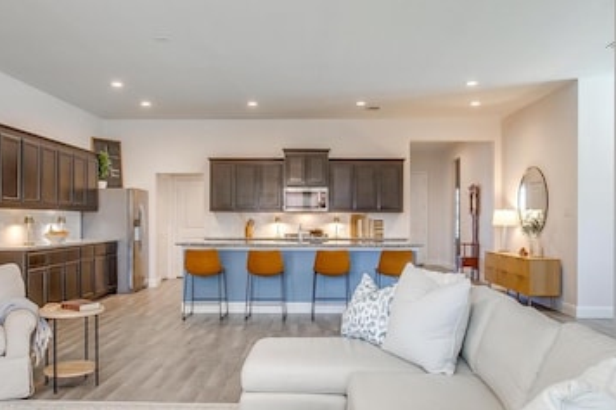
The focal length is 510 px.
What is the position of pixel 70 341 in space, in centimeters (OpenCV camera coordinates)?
(-231, 133, 488)

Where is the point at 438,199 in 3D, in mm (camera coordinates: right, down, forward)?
(3147, -105, 12447)

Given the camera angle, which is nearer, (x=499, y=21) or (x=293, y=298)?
(x=499, y=21)

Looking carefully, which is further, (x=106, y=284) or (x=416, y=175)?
(x=416, y=175)

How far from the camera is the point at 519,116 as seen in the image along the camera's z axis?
26.1 ft

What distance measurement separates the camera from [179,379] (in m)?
3.80

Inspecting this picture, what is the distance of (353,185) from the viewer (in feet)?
28.0

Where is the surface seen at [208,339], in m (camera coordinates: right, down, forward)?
(-0.99, 1.35, 5.04)

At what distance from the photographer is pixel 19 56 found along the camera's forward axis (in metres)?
5.43

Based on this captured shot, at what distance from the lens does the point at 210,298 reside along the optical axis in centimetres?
637

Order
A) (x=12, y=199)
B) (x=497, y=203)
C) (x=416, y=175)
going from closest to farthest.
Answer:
(x=12, y=199), (x=497, y=203), (x=416, y=175)

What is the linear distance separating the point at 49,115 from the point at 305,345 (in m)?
5.90

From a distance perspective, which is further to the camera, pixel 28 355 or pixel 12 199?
pixel 12 199

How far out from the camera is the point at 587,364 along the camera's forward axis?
1.55 metres

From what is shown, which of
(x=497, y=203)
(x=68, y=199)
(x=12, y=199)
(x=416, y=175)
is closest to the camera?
(x=12, y=199)

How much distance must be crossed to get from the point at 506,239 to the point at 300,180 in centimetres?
352

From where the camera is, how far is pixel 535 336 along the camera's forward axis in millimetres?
1994

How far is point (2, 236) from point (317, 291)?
12.9 feet

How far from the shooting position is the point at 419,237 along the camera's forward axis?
12311 millimetres

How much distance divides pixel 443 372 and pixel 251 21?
3.30m

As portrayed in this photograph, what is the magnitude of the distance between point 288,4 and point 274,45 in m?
1.01

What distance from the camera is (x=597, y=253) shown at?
6.09 metres

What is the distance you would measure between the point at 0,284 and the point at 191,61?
305 centimetres
